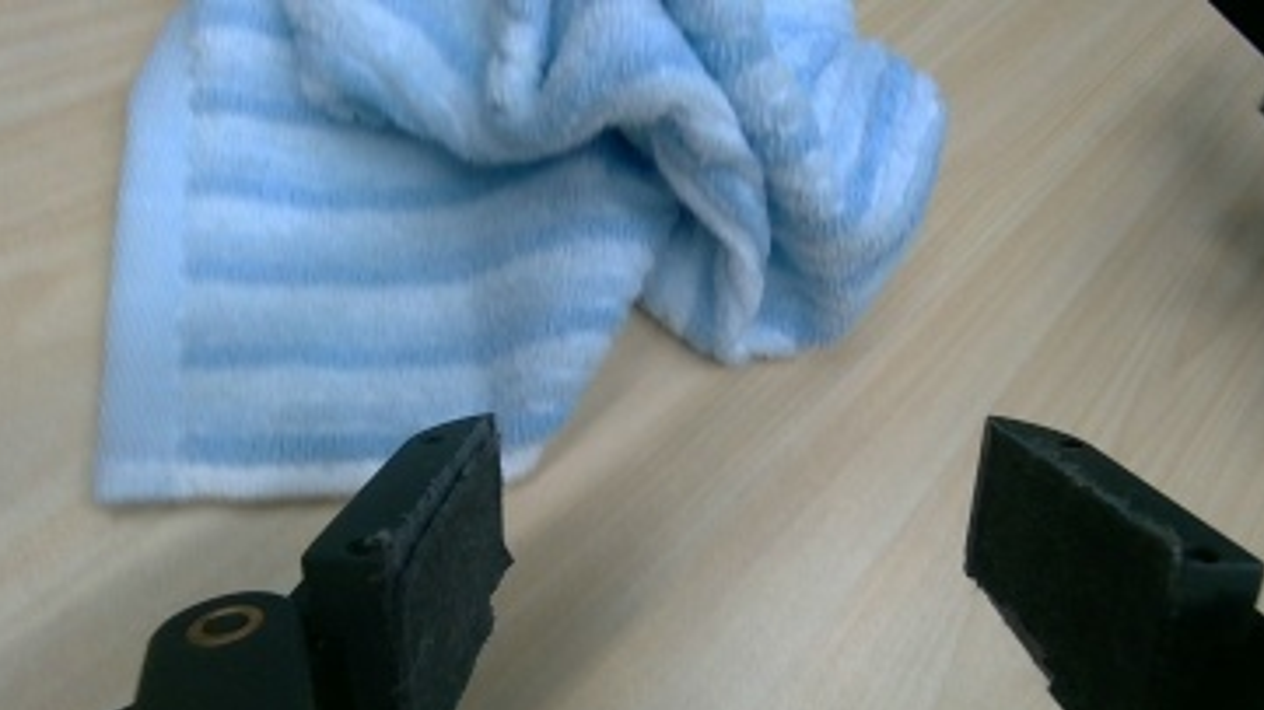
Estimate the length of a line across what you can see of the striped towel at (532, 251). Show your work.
Actual size: about 15.7 cm
Endpoints: (113, 251), (901, 251)
Apparent size = 901 - 113 = 788 px
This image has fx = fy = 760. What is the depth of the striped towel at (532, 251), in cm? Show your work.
Depth = focal length * actual size / apparent size = 760 * 15.7 / 788 = 15.1 cm
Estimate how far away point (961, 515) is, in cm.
19.0
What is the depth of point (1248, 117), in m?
0.319
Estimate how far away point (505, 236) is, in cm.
15.6
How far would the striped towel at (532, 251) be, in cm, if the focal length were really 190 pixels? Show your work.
Depth = focal length * actual size / apparent size = 190 * 15.7 / 788 = 3.8 cm
